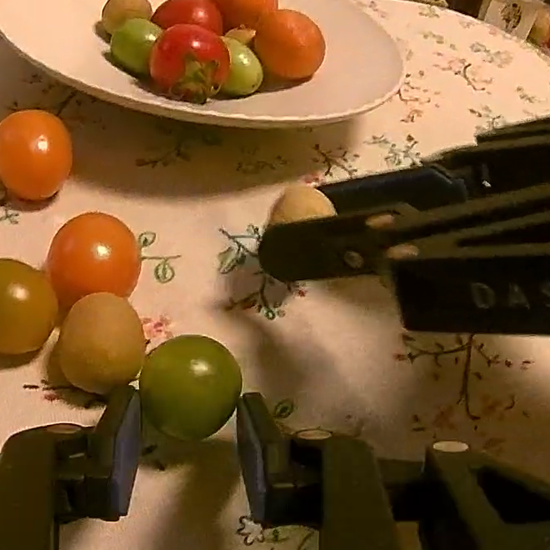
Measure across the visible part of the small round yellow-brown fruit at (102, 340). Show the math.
True size ~ 2.9 cm
Edge pixels: (88, 392), (116, 295)
Size in the image = sqrt((116 - 88)**2 + (392 - 295)**2) = 101 px
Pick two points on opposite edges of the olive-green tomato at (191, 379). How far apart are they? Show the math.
True size ~ 2.6 cm
Edge pixels: (170, 436), (208, 337)
Size in the image = sqrt((208 - 170)**2 + (436 - 337)**2) = 106 px
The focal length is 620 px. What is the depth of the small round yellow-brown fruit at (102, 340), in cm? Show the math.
Depth = focal length * true size / size in the image = 620 * 2.9 / 101 = 17.8 cm
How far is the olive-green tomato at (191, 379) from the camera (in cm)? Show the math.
Depth = focal length * true size / size in the image = 620 * 2.6 / 106 = 15.2 cm
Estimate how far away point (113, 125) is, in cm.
27.8
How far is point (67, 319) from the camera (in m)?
0.175
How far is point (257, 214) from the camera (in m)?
0.247
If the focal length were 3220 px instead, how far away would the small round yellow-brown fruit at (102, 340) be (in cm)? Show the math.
Depth = focal length * true size / size in the image = 3220 * 2.9 / 101 = 92.5 cm
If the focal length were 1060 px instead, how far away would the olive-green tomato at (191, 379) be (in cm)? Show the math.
Depth = focal length * true size / size in the image = 1060 * 2.6 / 106 = 26.0 cm
